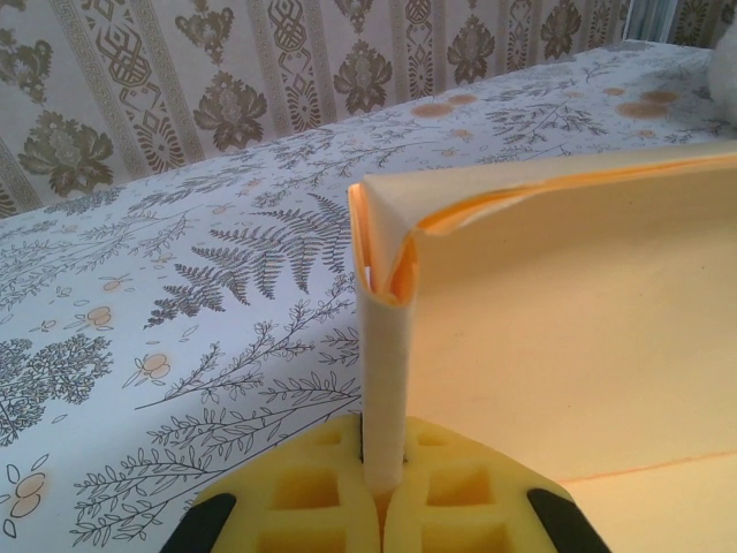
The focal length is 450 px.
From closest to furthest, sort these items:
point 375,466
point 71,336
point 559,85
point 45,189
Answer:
1. point 375,466
2. point 71,336
3. point 45,189
4. point 559,85

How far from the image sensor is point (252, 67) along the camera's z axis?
1.341 ft

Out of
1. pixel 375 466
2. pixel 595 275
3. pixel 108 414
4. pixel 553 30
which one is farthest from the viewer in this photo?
pixel 553 30

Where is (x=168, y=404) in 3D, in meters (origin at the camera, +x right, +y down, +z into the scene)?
(-0.085, 0.053, 0.185)

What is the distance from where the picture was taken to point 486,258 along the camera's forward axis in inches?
3.59

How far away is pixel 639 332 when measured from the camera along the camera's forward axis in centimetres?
11.0

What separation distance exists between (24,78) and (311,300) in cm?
30.3

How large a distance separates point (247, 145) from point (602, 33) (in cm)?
50.0

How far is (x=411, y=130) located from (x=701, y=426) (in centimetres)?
32.6

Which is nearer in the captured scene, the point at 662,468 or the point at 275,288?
the point at 662,468

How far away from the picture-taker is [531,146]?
0.35 m

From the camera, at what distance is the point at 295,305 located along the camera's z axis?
0.23 m

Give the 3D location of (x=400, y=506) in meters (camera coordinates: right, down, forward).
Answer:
(0.004, 0.031, 0.061)

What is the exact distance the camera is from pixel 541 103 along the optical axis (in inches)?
16.57

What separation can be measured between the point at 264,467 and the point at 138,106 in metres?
0.40

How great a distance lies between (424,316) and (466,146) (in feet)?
0.96

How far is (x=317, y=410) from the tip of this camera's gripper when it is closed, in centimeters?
8.7

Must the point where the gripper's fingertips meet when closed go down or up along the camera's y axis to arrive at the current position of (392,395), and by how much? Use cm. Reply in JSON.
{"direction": "up", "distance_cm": 1.9}

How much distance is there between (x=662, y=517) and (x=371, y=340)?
12.1 centimetres

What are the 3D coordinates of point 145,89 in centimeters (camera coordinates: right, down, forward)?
(-19.2, -15.9, 37.7)

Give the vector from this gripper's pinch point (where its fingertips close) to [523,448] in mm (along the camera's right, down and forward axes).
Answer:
(39, 12, 27)

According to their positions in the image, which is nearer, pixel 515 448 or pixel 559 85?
pixel 515 448

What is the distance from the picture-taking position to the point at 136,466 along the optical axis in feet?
0.54

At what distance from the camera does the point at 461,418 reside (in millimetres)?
111

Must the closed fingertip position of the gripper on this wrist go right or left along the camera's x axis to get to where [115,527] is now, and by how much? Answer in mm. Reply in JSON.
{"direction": "left", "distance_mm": 87}

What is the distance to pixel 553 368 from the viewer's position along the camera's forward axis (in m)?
0.11
